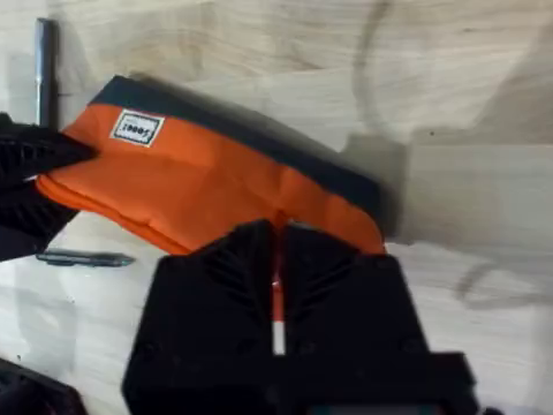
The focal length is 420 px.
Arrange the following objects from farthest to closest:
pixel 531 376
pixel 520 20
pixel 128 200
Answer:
pixel 531 376 → pixel 128 200 → pixel 520 20

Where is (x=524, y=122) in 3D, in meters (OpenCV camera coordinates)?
(0.120, -0.041, 0.203)

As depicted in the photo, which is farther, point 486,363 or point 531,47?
point 486,363

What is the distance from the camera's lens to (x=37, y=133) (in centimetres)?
25.6

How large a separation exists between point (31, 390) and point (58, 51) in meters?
0.500

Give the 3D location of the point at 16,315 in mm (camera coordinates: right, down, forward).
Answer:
(-348, 144, 564)

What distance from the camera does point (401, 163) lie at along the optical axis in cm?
23.9

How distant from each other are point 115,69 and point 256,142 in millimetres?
133

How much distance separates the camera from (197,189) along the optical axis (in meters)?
0.222

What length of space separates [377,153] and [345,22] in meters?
0.074

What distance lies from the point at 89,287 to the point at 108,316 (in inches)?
1.48

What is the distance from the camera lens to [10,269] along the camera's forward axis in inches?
20.41

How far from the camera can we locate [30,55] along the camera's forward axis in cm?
34.8

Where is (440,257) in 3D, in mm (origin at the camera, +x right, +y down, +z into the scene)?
(98, 30, 252)

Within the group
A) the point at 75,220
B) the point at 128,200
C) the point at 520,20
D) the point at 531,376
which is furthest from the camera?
the point at 75,220

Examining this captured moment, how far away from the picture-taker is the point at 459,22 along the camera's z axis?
199 millimetres

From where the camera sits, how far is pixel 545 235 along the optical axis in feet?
0.720

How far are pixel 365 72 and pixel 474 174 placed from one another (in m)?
0.080

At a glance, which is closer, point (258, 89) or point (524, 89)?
point (524, 89)

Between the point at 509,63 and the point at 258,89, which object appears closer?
the point at 509,63

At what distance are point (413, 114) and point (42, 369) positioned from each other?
61.5cm

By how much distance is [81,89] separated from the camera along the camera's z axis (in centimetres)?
33.6

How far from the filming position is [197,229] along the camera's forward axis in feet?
0.722
